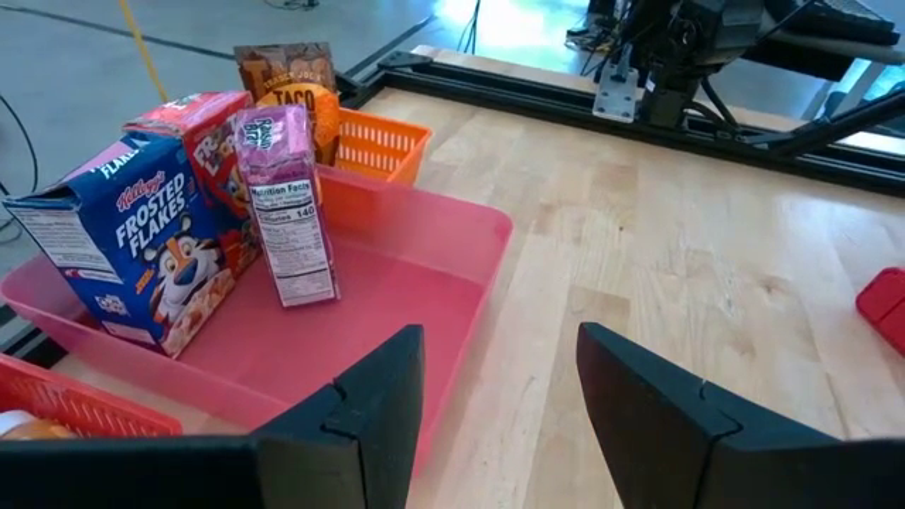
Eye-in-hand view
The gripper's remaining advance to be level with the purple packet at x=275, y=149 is 16 cm.
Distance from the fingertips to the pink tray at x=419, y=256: 27 cm.
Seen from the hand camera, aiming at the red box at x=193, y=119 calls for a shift up.
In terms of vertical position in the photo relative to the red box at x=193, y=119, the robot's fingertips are further down.
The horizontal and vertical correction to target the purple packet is 11 cm to the left and 3 cm up.
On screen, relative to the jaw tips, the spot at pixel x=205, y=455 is lower.
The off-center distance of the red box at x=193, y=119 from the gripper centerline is 17 cm to the left.
